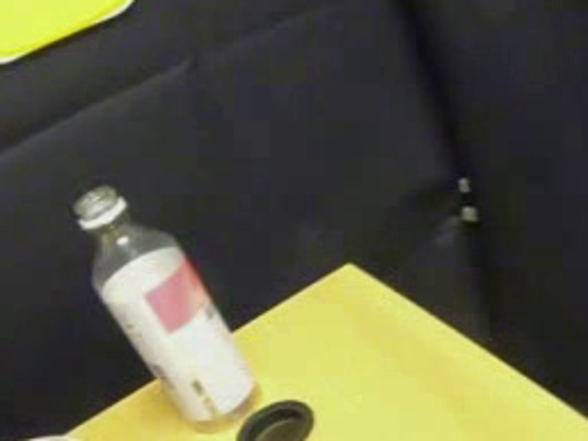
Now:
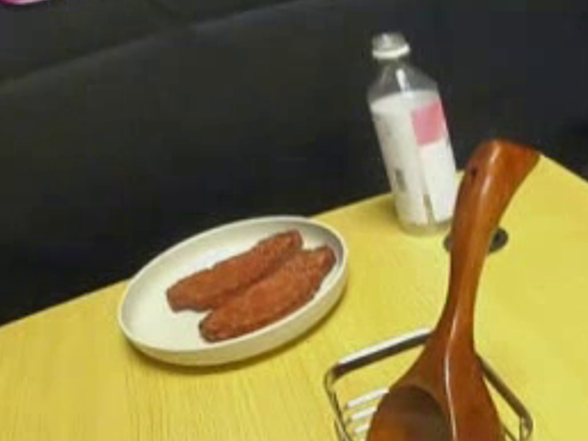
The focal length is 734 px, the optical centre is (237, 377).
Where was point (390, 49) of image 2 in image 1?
[100, 213]
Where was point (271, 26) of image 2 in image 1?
[3, 180]
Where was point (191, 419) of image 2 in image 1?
out of view
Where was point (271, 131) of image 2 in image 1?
[34, 302]
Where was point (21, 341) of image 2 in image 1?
out of view
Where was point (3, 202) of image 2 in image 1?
out of view
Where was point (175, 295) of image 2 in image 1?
out of view
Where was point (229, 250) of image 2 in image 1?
out of view
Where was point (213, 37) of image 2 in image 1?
out of view
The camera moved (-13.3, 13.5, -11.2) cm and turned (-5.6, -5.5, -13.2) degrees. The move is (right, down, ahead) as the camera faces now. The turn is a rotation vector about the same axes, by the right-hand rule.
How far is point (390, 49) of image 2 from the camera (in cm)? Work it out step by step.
In image 1: (100, 213)
Lens distortion: too large to triangulate
Depth ≈ 53.0 cm
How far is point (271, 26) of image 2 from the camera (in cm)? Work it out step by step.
In image 1: (3, 180)
Lens distortion: too large to triangulate
Depth ≈ 70.7 cm
